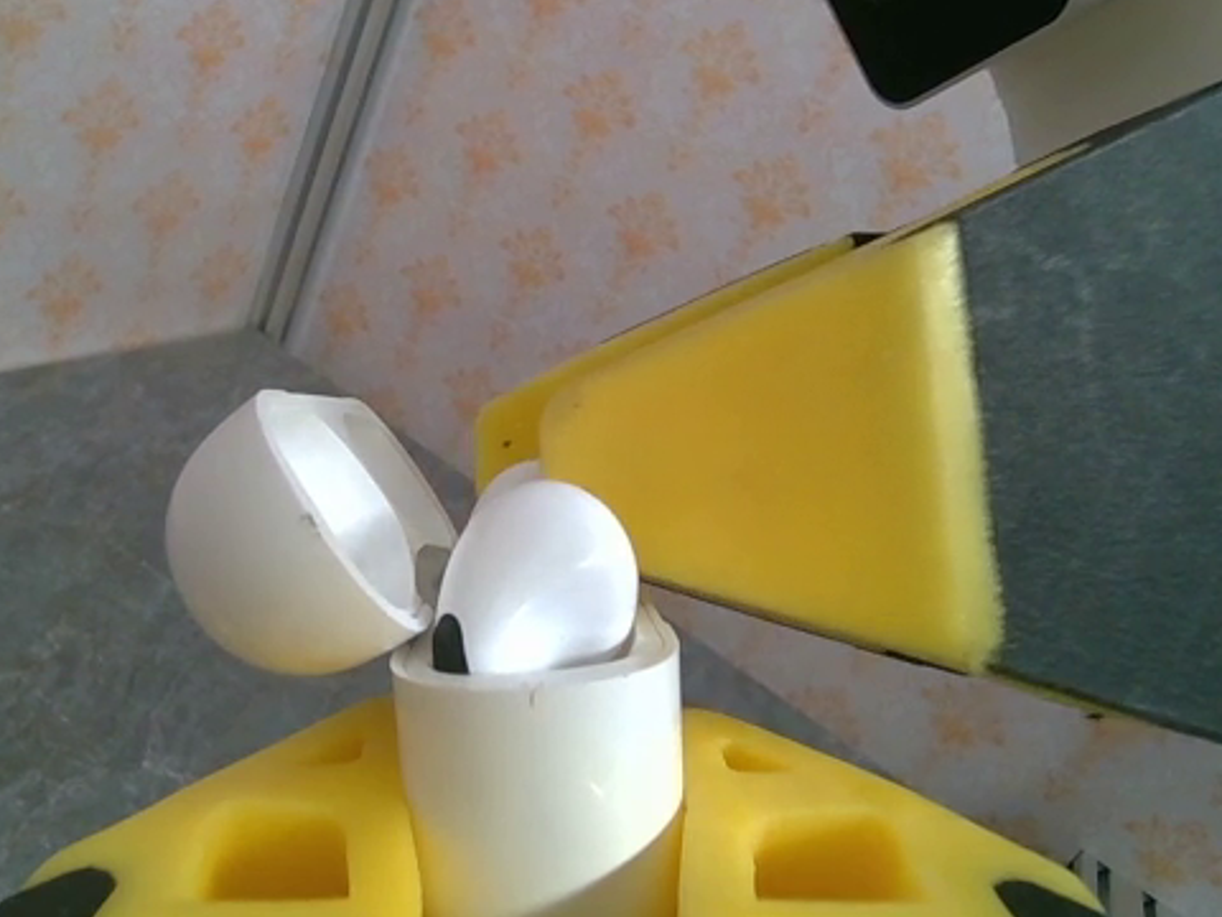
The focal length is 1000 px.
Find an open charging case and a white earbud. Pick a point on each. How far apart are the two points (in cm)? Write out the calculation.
Open charging case: at (538, 775), depth: about 6.5 cm
White earbud: at (546, 571), depth: about 7.1 cm
Gap in the image plane: about 1.2 cm
Depth gap = 7.1 - 6.5 = 0.6 cm
Straight-line distance = sqrt(gap in the image plane^2 + depth gap^2) = sqrt(1.2^2 + 0.6^2) = 1.3 cm
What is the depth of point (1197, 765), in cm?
60.8
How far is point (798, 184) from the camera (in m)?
0.662
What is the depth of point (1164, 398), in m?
0.082
